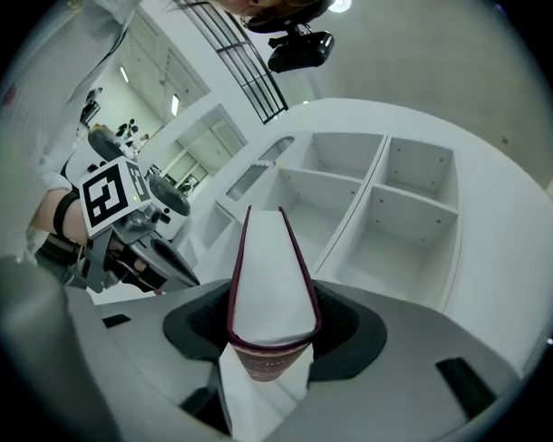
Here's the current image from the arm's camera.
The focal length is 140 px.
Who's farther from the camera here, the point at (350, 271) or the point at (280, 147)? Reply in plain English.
The point at (280, 147) is the more distant one.
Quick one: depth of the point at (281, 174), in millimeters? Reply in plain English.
I'd estimate 644 millimeters.
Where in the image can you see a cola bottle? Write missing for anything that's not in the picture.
missing
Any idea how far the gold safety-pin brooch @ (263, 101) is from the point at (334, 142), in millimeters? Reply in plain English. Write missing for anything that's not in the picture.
missing
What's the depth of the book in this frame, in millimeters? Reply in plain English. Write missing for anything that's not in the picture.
The book sits about 103 millimeters away.
